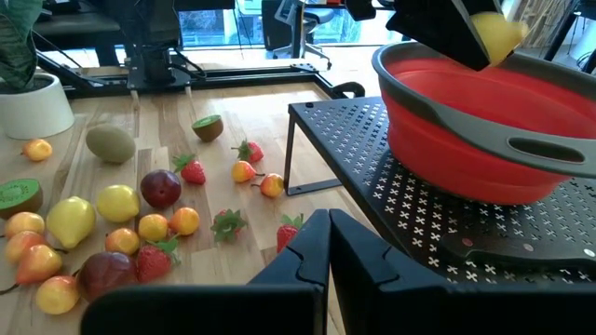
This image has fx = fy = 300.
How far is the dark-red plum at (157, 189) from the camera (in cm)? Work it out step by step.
Actual span: about 4.5 cm
Endpoints: (143, 197), (178, 180)
Span in pixels = sqrt((178 - 143)^2 + (197 - 180)^2) = 39 px
Depth = focal length * actual span / span in pixels = 300 * 4.5 / 39 = 34.6 cm
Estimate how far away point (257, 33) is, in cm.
356.4
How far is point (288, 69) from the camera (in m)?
0.80
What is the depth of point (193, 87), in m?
0.68
